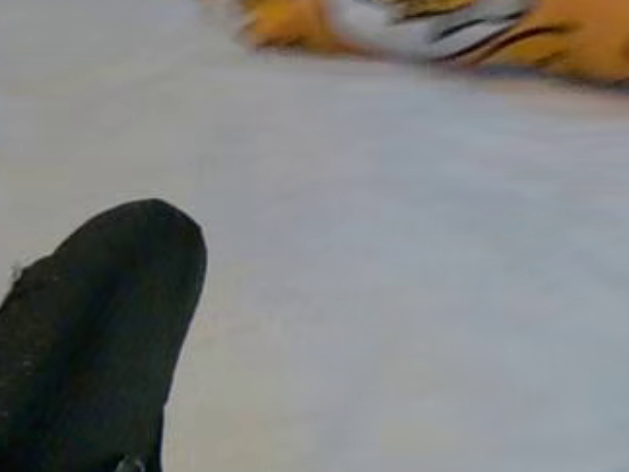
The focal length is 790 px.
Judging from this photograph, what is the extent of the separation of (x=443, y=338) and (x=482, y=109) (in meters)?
0.234

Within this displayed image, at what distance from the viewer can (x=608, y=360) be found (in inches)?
14.28

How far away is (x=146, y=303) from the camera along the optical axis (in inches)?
3.40

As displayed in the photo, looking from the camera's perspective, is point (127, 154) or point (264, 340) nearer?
point (264, 340)

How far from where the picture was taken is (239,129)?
598 millimetres

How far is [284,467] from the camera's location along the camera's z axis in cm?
34.6

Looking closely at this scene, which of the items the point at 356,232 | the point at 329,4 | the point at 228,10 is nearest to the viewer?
the point at 356,232

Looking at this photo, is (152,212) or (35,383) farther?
(152,212)

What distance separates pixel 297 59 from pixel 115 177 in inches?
8.06

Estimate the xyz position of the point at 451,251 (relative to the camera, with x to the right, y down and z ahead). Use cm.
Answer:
(7.7, 0.9, 44.3)

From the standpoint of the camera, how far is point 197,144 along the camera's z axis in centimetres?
58.7

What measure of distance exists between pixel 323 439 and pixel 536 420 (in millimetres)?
93

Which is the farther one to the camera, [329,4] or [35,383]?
[329,4]

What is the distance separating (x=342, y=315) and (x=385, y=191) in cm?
11.5

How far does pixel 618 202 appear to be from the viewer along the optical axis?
454 mm

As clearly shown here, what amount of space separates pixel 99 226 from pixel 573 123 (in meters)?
0.489

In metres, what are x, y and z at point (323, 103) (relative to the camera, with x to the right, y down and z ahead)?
(0.007, -0.101, 0.611)

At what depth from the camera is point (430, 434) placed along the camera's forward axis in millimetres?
348

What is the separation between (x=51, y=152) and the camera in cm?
61.2

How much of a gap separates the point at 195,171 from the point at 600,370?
308mm

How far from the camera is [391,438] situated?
0.349 meters

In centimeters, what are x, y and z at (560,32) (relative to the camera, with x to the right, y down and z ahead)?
(17.7, -14.7, 55.4)

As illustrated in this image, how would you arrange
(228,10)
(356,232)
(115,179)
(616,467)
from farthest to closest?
(228,10), (115,179), (356,232), (616,467)
